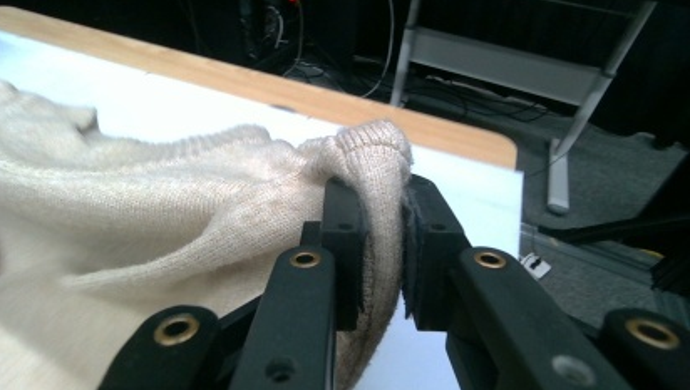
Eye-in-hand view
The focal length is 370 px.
**Is the camera closer to pixel (392, 369) than to pixel (580, 72)? Answer in JSON.**
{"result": true}

**distance camera pixel (439, 243)
Report lengths in m. Answer in JSON.**
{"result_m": 0.08}

**I'd like the distance from the camera to pixel (578, 114). Report lengths in m. Answer in JSON.**
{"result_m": 1.39}

**Next, the distance between pixel (674, 25) and pixel (392, 369). Report lengths in m. Answer in JSON.**
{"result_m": 1.90}

**What's the camera's distance to pixel (677, 46) (m)? Answer in JSON.**
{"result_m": 1.44}

